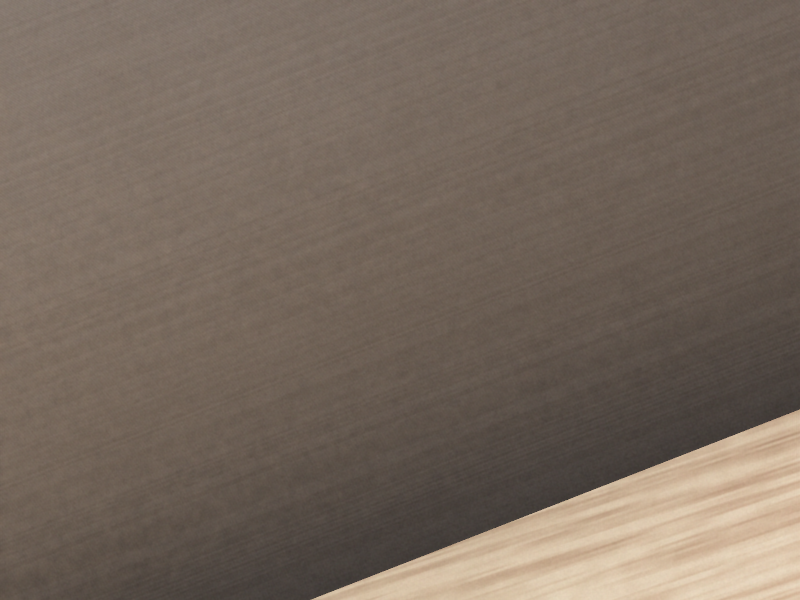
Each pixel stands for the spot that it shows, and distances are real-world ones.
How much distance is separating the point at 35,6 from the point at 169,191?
0.183ft

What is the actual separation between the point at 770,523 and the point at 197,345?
148 millimetres

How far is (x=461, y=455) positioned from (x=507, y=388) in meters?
0.022

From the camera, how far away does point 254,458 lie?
58.4 cm

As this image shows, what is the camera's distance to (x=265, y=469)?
0.587 m

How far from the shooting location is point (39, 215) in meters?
0.531

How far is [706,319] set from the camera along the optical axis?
596 mm

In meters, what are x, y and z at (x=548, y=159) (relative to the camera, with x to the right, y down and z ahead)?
(0.034, -0.032, 0.557)

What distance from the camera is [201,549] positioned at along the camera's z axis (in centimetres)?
59.6

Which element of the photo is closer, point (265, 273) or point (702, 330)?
point (265, 273)

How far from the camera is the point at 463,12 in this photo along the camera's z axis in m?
0.529

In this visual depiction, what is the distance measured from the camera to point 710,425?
2.020 ft

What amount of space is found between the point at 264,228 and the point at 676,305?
0.109 m

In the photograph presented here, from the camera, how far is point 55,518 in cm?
57.9

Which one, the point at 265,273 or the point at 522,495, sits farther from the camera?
the point at 522,495

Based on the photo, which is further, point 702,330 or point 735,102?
point 702,330

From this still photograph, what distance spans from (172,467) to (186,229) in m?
0.067

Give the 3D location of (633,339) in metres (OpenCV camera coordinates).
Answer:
(0.057, 0.010, 0.593)

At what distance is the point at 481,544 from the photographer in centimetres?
61.4

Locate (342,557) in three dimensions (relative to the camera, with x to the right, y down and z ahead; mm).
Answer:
(-14, 65, 609)

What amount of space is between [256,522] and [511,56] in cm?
13.7
